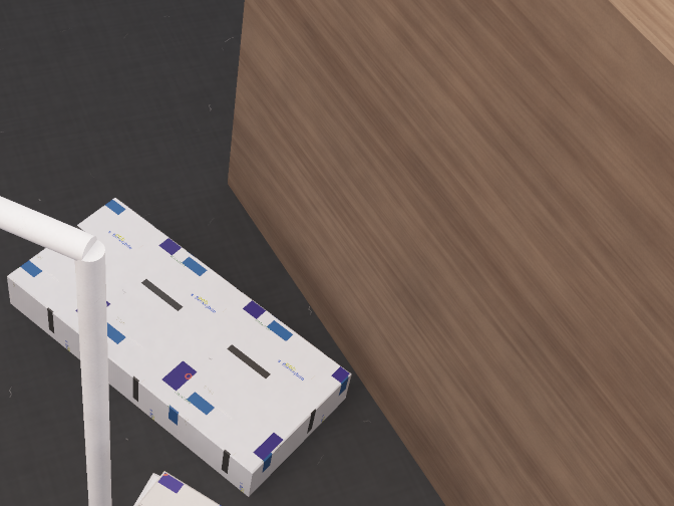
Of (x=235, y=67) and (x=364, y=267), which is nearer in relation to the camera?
(x=364, y=267)

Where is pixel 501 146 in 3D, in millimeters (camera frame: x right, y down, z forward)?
(71, -46, 510)

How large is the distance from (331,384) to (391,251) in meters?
0.100

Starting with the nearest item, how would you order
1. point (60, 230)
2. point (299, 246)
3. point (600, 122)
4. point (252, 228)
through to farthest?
1. point (60, 230)
2. point (600, 122)
3. point (299, 246)
4. point (252, 228)

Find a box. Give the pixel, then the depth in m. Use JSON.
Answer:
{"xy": [190, 347], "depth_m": 0.692}

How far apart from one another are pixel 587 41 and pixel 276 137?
0.998 feet

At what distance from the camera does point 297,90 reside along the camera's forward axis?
668 millimetres

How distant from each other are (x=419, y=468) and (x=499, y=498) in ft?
0.275

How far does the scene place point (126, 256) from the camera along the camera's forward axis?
72.7cm

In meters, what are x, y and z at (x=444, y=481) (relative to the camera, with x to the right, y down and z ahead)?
(0.061, 0.129, 0.670)

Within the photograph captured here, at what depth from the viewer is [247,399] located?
675mm

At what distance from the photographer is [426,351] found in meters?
0.637

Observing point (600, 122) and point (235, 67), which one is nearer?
point (600, 122)

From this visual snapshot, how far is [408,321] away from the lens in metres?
0.643

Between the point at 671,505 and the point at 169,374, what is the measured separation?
0.303m

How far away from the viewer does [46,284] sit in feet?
2.316

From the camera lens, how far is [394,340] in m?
0.666

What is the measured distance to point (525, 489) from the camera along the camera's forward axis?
59.3cm
